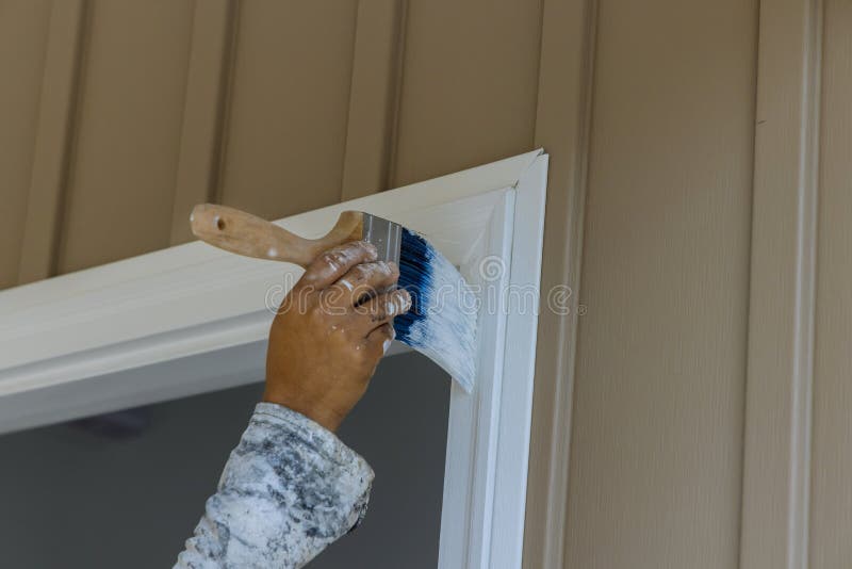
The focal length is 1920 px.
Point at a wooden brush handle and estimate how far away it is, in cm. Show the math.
Pixel: (268, 233)
Edges: (192, 227), (360, 238)
Size in the image = √((360 − 192)² + (238 − 227)²) = 168 px
True size ≈ 11.3 cm
Depth = focal length × true size ÷ size in the image = 1920 × 11.3 ÷ 168 = 129.1 cm
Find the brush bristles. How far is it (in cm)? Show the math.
Pixel: (437, 309)
Edges: (403, 228), (469, 392)
Size in the image = √((469 − 403)² + (392 − 228)²) = 177 px
True size ≈ 13.0 cm
Depth = focal length × true size ÷ size in the image = 1920 × 13.0 ÷ 177 = 141.0 cm
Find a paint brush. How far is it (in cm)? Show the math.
Pixel: (394, 244)
Edges: (196, 206), (475, 323)
Size in the image = √((475 − 196)² + (323 − 206)²) = 303 px
True size ≈ 22.0 cm
Depth = focal length × true size ÷ size in the image = 1920 × 22.0 ÷ 303 = 139.4 cm
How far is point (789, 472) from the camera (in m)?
1.278
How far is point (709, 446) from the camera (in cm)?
132.6
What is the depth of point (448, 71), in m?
1.584
